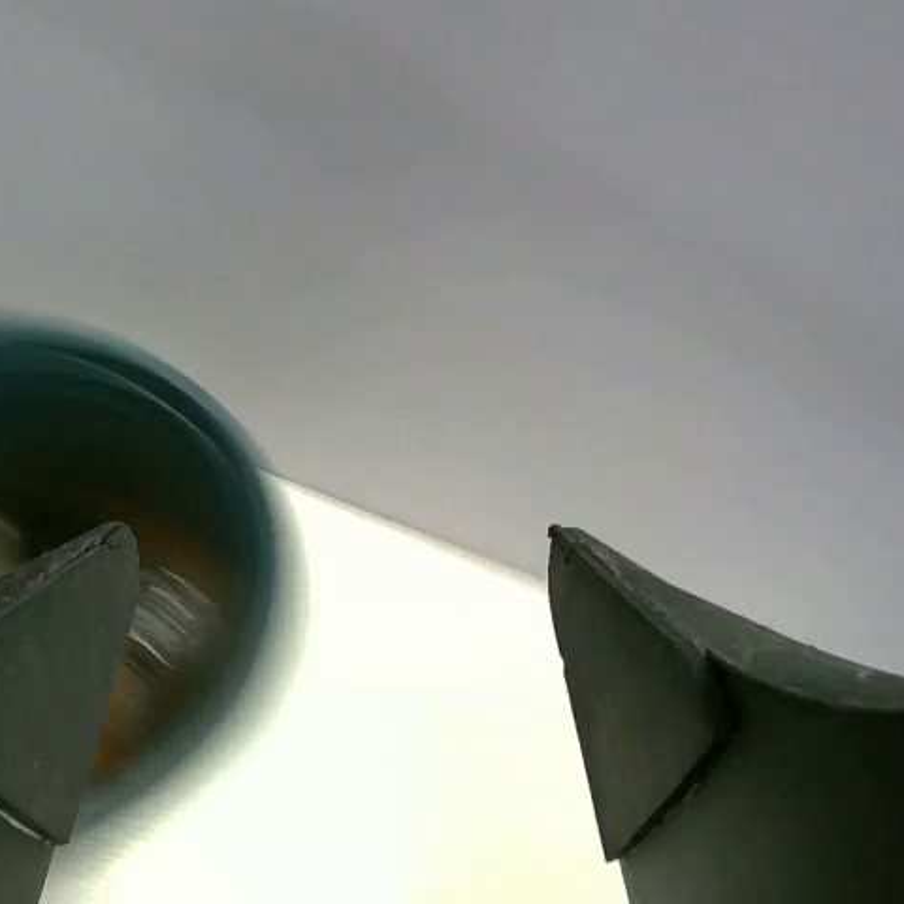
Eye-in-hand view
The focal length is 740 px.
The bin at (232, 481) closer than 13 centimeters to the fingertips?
No
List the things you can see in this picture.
Two dark gripper jaws, a teal round container with blurry contents, a bright white surface and a plain grey area are in view.
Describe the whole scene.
A gripper with two dark, pointed jaws is open over a bright white surface. On the left is a motion-blurred teal container with orange-brown and shiny grey things inside, partly hidden by a jaw. The upper part of the view is plain grey.
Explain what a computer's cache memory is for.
Cache memory keeps frequently used data close to the processor so that it can be reached faster than from main memory.
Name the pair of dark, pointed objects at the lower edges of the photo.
The gripper's jaws
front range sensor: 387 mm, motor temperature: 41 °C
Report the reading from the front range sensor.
387 mm
